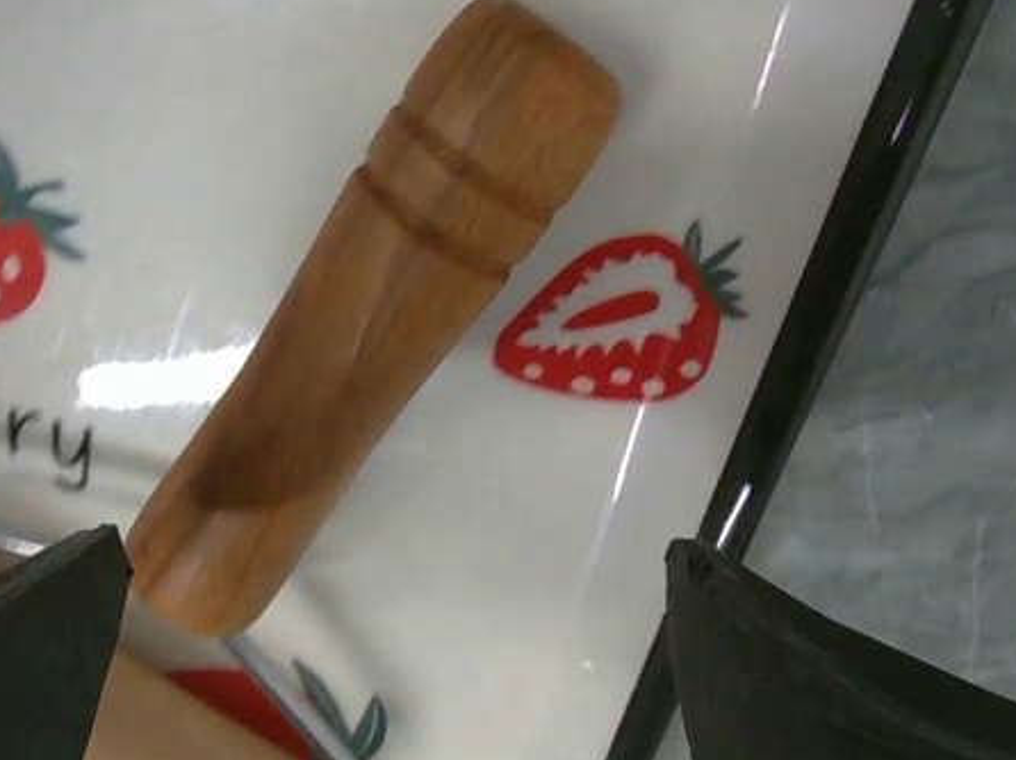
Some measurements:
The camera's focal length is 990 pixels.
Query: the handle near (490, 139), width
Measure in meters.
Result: approx. 0.025 meters
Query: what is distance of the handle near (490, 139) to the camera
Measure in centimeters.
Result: approx. 13.3 centimeters
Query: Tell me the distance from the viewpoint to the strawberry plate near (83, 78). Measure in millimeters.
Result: approx. 167 millimeters
